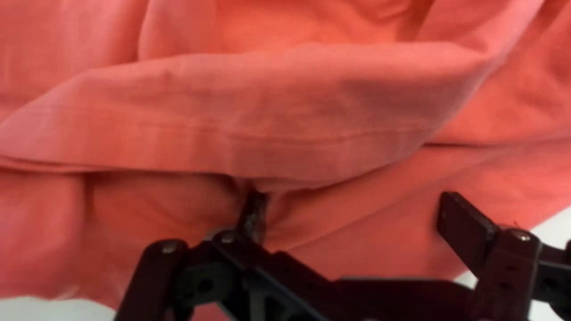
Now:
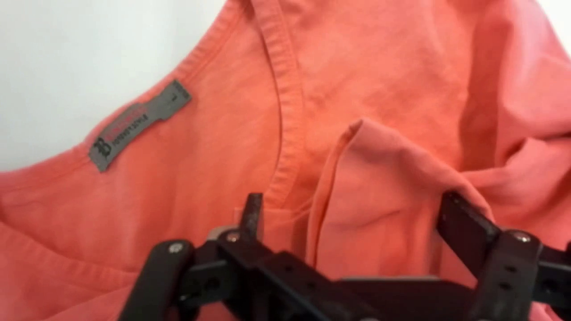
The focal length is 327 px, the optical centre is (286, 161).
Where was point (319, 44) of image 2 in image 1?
out of view
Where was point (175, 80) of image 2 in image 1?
out of view
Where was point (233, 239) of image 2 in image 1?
on the gripper
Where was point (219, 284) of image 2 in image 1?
on the gripper
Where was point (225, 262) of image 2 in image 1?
on the gripper
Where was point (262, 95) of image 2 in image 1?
out of view
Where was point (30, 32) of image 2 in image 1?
out of view
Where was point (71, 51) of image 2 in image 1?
out of view
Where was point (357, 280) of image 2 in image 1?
on the gripper
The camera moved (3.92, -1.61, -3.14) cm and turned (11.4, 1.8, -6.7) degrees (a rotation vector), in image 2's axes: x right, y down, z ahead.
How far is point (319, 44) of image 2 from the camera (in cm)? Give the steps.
In image 1: out of view, so can't triangulate
Depth ≈ 17.0 cm
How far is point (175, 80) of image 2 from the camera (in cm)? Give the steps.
In image 1: out of view, so can't triangulate
Depth ≈ 16.9 cm
